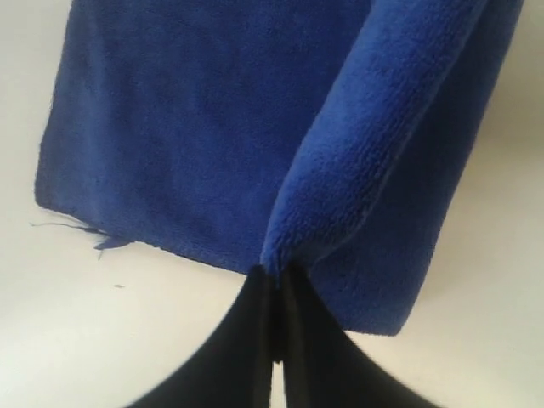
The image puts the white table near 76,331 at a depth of 27 cm.
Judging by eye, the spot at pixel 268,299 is 9 cm from the camera.
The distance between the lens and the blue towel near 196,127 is 23 cm.
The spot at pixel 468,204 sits 20 cm from the camera.
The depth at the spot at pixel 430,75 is 12 cm.
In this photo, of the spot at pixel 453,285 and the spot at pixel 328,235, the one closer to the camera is the spot at pixel 328,235.
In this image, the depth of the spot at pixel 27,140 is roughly 27 cm.
